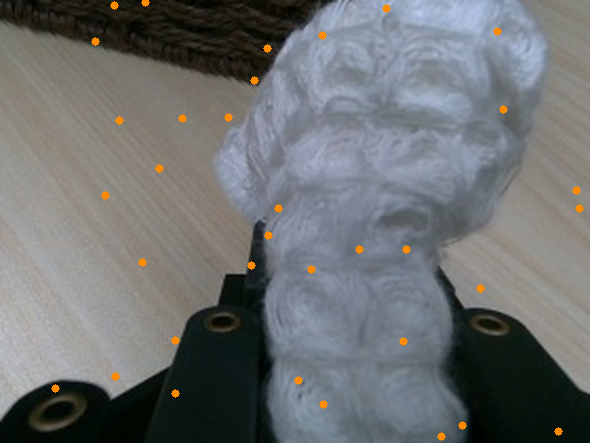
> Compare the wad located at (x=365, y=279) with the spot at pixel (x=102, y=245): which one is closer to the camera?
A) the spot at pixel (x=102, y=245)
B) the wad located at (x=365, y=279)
B
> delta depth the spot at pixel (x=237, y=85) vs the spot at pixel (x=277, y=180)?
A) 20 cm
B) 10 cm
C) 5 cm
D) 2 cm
B
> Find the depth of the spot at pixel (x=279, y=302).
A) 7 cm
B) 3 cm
A
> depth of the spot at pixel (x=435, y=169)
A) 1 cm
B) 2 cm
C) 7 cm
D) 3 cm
C
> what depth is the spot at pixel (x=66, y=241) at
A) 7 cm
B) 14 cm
B
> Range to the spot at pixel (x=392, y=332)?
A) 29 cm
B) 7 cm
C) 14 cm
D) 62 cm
B
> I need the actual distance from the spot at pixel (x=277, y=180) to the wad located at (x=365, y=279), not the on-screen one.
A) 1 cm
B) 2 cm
B
